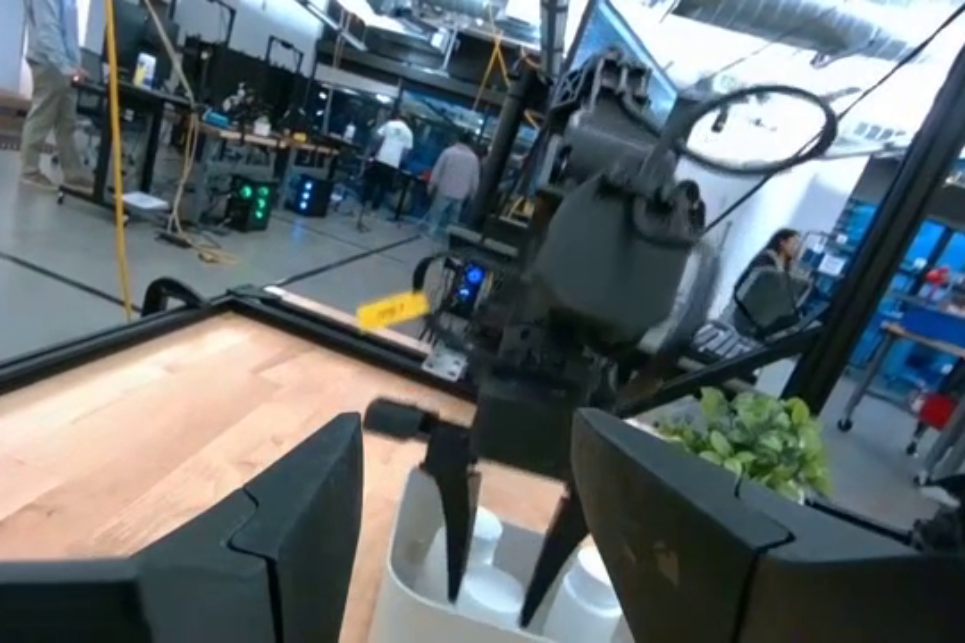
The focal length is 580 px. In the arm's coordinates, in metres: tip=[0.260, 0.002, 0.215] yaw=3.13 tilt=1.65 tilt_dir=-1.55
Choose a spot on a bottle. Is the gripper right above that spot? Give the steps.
Bottle: at (587, 615)
Spot straight below the gripper: below the picture
Error right in the picture ≈ 0.157 m
Error up in the picture ≈ 0.189 m
Picture right, in the arm's axes = (cos(yaw), sin(yaw)) = (cos(3.13), sin(3.13)) = (-1.000, 0.012)
Picture up, in the arm's axes = (-sin(yaw), cos(yaw)) = (-0.012, -1.000)
Move = error right * picture right + error up * picture up = 0.157 * (-1.000, 0.012) + 0.189 * (-0.012, -1.000) = (-0.159, -0.187) m
Target = tip + move = (0.260, 0.002) + (-0.159, -0.187) = (0.101, -0.185) m
Length of the move = sqrt((-0.159)^2 + (-0.187)^2) = 0.245 m
Lined up (within 0.02 m)? 0.245 >= 0.02, so no
